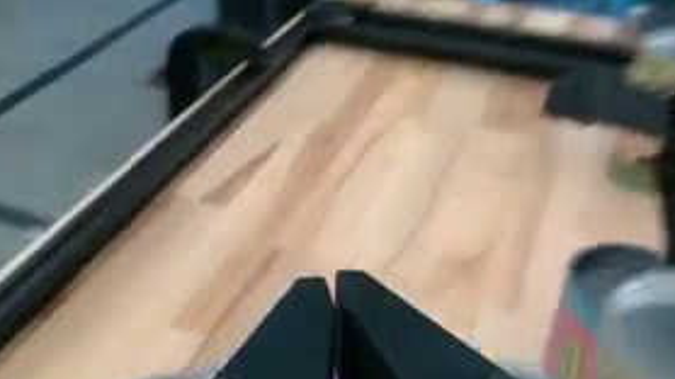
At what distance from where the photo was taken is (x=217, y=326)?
435 mm

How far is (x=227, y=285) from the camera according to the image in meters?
0.47

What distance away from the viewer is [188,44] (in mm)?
687

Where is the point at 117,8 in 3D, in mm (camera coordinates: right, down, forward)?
(-937, -768, 3246)

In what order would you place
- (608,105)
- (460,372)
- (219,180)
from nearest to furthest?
(460,372)
(608,105)
(219,180)

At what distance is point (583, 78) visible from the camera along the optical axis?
35.4 cm

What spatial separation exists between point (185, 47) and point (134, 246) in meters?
0.26

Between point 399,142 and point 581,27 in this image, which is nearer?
point 399,142

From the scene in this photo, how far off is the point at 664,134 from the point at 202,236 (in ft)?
0.92

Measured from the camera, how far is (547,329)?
17.86 inches

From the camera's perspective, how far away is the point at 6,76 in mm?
2648

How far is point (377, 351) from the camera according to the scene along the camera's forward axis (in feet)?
0.27

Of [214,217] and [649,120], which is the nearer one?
[649,120]

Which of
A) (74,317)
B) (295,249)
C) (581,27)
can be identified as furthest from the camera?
(581,27)

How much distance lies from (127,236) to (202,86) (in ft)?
0.79

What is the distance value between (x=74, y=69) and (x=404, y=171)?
2.38 m

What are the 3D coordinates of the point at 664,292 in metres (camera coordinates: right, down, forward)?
(0.103, 0.033, 0.262)

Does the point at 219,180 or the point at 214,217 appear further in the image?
the point at 219,180

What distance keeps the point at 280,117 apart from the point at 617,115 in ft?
1.13

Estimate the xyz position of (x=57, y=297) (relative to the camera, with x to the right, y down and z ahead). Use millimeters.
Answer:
(-164, 63, 446)

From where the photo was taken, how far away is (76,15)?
3.14m

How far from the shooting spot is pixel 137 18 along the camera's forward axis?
10.335 feet

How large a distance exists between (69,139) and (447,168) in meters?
1.93
